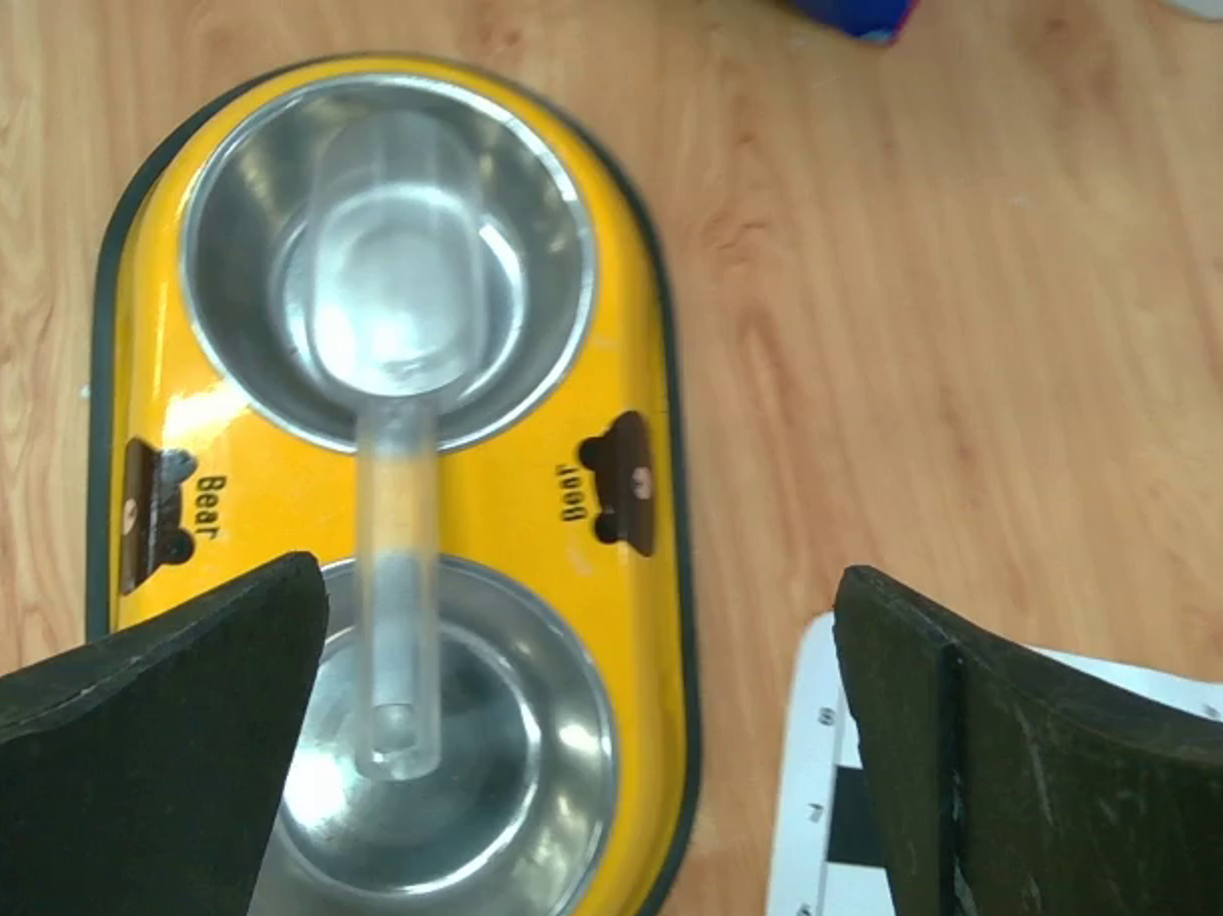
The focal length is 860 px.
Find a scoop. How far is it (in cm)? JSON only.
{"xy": [397, 185], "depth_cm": 33.1}
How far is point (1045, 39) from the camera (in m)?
0.42
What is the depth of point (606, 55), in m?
0.37
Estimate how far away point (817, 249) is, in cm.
37.6
